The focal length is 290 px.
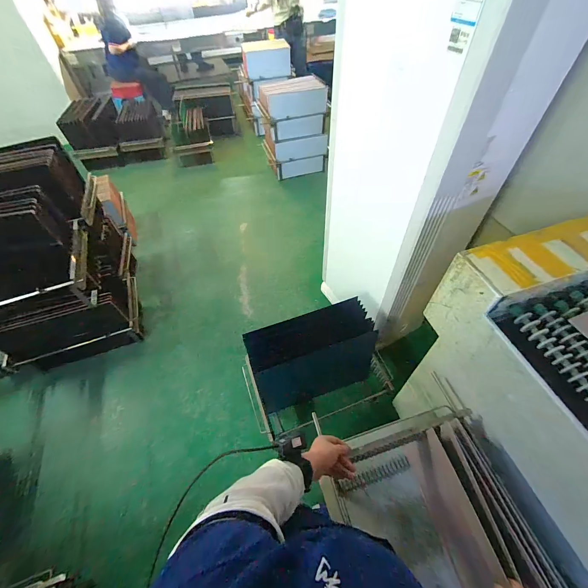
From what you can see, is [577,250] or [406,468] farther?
[406,468]

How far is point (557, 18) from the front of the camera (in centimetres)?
77.2

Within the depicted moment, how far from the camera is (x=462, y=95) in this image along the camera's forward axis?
68.5 cm

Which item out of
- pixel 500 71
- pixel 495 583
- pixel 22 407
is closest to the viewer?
pixel 495 583

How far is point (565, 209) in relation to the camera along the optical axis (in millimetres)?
1057

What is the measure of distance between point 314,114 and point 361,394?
2.167m

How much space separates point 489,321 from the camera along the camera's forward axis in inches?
25.77

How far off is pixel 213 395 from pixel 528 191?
1700mm

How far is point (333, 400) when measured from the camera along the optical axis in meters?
1.429

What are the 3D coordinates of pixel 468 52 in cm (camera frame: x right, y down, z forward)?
(37.9, -52.6, 63.2)

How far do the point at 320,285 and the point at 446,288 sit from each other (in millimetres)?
1288

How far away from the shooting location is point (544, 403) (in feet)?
1.882

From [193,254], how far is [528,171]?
199.0 cm

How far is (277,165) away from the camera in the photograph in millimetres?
2738

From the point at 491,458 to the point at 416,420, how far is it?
278 millimetres

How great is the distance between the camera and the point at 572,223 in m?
0.714

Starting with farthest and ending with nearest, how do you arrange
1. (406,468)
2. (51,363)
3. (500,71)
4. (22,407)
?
(51,363) > (22,407) > (406,468) > (500,71)

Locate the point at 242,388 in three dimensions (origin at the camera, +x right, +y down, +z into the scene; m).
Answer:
(-0.274, 0.504, 1.553)

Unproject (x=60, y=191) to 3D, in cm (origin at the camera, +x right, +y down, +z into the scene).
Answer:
(-118.7, -52.1, 147.8)

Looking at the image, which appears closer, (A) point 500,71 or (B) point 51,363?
(A) point 500,71

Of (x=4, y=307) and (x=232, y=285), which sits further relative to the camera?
(x=232, y=285)

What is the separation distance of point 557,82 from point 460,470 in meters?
1.037

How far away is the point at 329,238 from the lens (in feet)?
5.297
